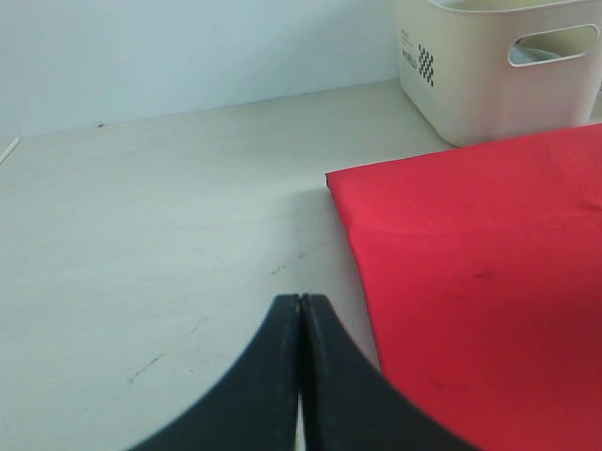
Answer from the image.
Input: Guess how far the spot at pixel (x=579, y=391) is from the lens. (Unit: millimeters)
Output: 247mm
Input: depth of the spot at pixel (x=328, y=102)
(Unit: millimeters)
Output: 622mm
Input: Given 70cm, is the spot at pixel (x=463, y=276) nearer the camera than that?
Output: Yes
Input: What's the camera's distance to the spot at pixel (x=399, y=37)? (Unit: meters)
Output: 0.560m
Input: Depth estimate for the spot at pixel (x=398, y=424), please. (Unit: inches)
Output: 2.6in
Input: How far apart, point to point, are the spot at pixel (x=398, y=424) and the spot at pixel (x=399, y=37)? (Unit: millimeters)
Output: 557mm
